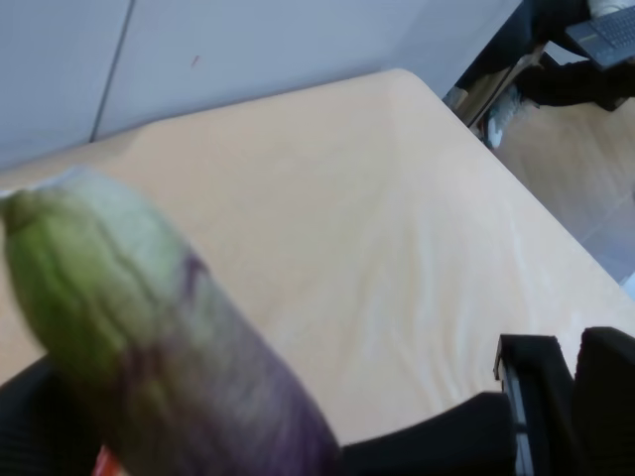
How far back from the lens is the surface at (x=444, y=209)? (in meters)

0.614 m

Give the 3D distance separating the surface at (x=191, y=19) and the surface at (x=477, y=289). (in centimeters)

33.6 cm

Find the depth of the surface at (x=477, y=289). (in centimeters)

56.0 cm

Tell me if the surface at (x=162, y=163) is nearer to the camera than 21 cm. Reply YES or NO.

NO

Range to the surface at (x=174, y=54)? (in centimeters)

45.0 cm

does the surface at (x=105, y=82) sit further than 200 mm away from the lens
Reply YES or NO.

YES

